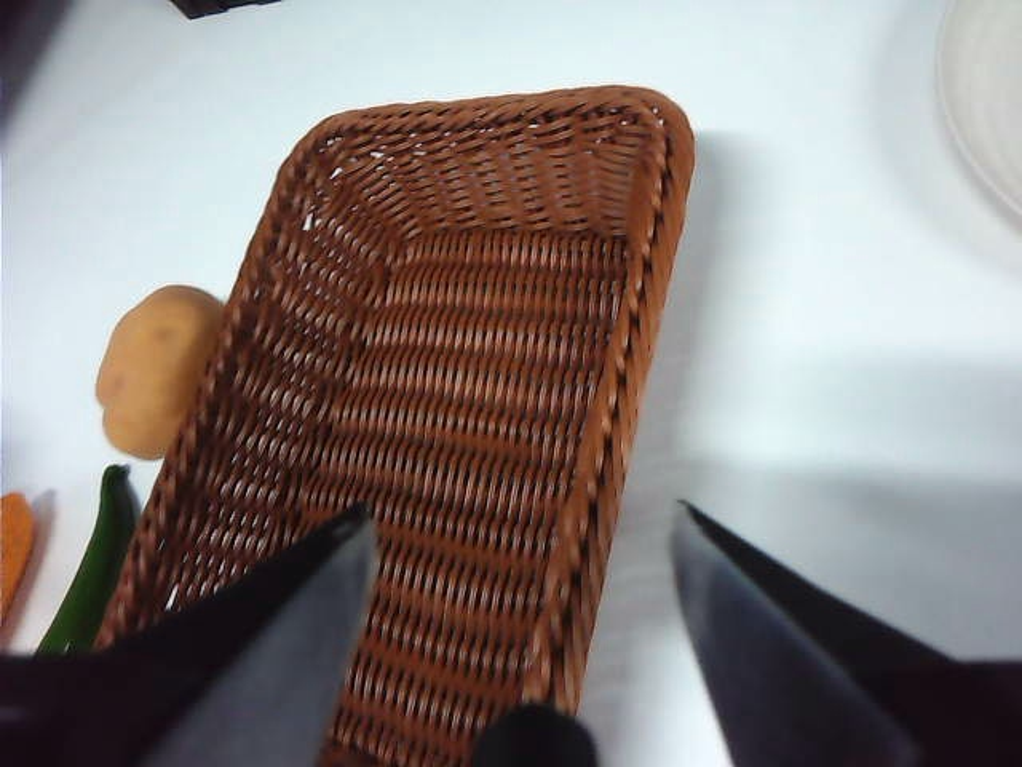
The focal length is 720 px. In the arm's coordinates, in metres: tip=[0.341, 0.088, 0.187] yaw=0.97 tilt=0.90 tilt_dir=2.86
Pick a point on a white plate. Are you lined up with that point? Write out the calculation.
White plate: pixel (981, 39)
Spot straight below the gripper: (688, 654)
Error right in the picture ≈ 0.137 m
Error up in the picture ≈ 0.213 m
Picture right, in the arm's axes = (cos(yaw), sin(yaw)) = (cos(0.97), sin(0.97)) = (0.565, 0.825)
Picture up, in the arm's axes = (-sin(yaw), cos(yaw)) = (-0.825, 0.565)
Move = error right · picture right + error up · picture up = 0.137 · (0.565, 0.825) + 0.213 · (-0.825, 0.565) = (-0.098, 0.233) m
Goal = tip + move = (0.341, 0.088) + (-0.098, 0.233) = (0.243, 0.321) m
Distance to move = √((-0.098)² + 0.233²) = 0.253 m
Lined up (within 0.02 m)? 0.253 ≥ 0.02, so no
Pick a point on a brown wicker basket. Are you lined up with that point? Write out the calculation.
Brown wicker basket: pixel (444, 304)
Spot straight below the gripper: (688, 654)
Error right in the picture ≈ -0.097 m
Error up in the picture ≈ 0.156 m
Picture right, in the arm's axes = (cos(yaw), sin(yaw)) = (cos(0.97), sin(0.97)) = (0.565, 0.825)
Picture up, in the arm's axes = (-sin(yaw), cos(yaw)) = (-0.825, 0.565)
Move = error right · picture right + error up · picture up = -0.097 · (0.565, 0.825) + 0.156 · (-0.825, 0.565) = (-0.184, 0.008) m
Goal = tip + move = (0.341, 0.088) + (-0.184, 0.008) = (0.157, 0.096) m
Distance to move = √((-0.184)² + 0.008²) = 0.184 m
Lined up (within 0.02 m)? 0.184 ≥ 0.02, so no
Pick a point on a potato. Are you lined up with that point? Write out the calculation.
Potato: pixel (162, 344)
Spot straight below the gripper: (688, 654)
Error right in the picture ≈ -0.230 m
Error up in the picture ≈ 0.142 m
Picture right, in the arm's axes = (cos(yaw), sin(yaw)) = (cos(0.97), sin(0.97)) = (0.565, 0.825)
Picture up, in the arm's axes = (-sin(yaw), cos(yaw)) = (-0.825, 0.565)
Move = error right · picture right + error up · picture up = -0.230 · (0.565, 0.825) + 0.142 · (-0.825, 0.565) = (-0.247, -0.110) m
Goal = tip + move = (0.341, 0.088) + (-0.247, -0.110) = (0.094, -0.022) m
Distance to move = √((-0.247)² + (-0.110)²) = 0.270 m
Lined up (within 0.02 m)? 0.270 ≥ 0.02, so no
